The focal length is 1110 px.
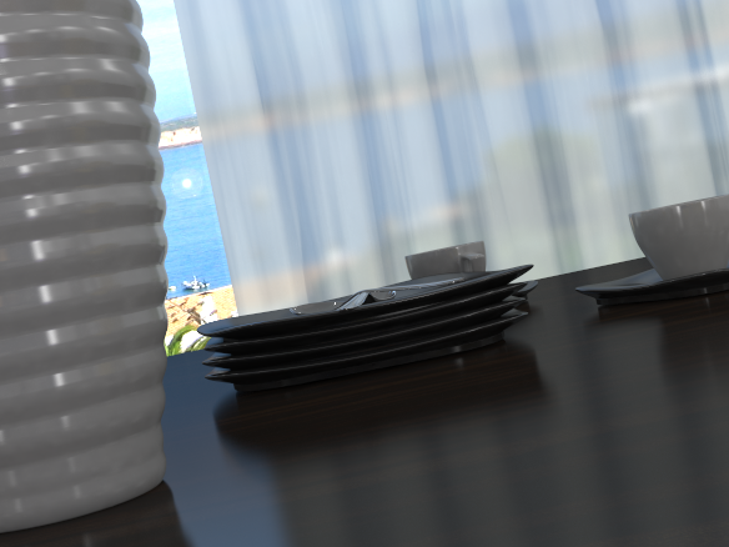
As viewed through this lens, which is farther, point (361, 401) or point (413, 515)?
point (361, 401)

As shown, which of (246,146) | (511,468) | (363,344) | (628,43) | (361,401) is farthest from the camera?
(628,43)

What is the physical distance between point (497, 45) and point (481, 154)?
35 cm

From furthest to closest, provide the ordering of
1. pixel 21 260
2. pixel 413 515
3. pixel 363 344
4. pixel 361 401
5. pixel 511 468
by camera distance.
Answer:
pixel 363 344 → pixel 361 401 → pixel 21 260 → pixel 511 468 → pixel 413 515

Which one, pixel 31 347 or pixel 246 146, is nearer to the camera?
pixel 31 347

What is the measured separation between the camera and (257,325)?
0.70 meters

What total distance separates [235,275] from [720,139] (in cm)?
169

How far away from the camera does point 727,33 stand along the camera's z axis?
3788 millimetres

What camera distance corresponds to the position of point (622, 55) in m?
3.75

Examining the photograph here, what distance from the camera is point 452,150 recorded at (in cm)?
362

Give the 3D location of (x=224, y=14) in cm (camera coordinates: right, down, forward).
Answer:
(-45, -82, 350)

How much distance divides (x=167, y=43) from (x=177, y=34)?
4 centimetres

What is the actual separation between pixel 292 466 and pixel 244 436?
4.4 inches

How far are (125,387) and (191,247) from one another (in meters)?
3.30

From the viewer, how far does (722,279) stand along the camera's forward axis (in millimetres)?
795

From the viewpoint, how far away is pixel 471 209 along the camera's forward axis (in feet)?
11.9

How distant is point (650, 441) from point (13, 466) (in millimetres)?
230

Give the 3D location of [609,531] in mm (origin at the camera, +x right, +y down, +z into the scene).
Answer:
(59, 63, 274)

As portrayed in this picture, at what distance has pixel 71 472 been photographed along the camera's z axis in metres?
0.42

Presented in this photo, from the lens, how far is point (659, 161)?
12.4 feet

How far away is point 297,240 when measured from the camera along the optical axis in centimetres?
351

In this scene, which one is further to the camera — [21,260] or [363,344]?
[363,344]

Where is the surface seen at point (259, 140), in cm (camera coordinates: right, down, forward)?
(-34, -42, 350)
